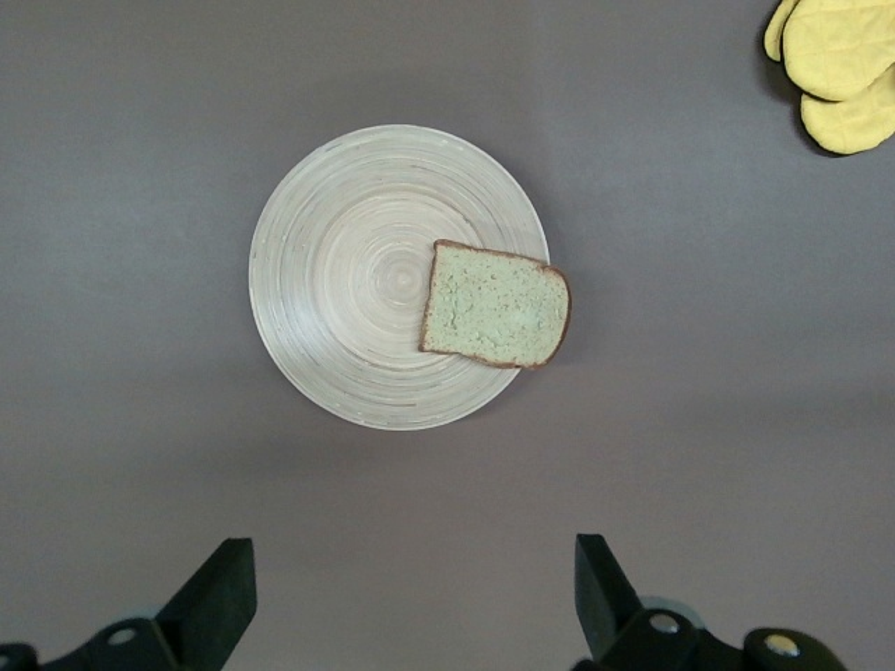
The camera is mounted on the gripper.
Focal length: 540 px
What's the horizontal offset of the plate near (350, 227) from the tool tip in this view?
A: right: 94 mm
B: left: 94 mm
B
What is the forward (approach-axis) distance from the jaw tips to the bread near (498, 306)?
A: 370 mm
B: 655 mm
A
how far is the plate in front of gripper along the direction its pointing
A: 1684 mm
B: 405 mm
C: 825 mm
B
Report the horizontal and vertical correction that brings the gripper in line with the bread near (498, 306).
A: right: 55 mm, then up: 64 mm
B: left: 55 mm, then down: 64 mm
C: left: 55 mm, then up: 64 mm
D: right: 55 mm, then down: 64 mm
A
Find the gripper-frame vertical offset from the pointing axis to the plate.
A: up: 144 mm
B: down: 144 mm
A
